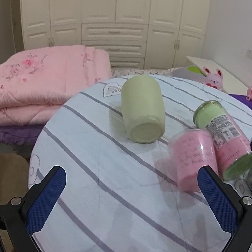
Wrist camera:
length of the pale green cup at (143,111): 12.2 cm
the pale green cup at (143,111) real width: 6.9 cm
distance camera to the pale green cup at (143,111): 23.2 cm
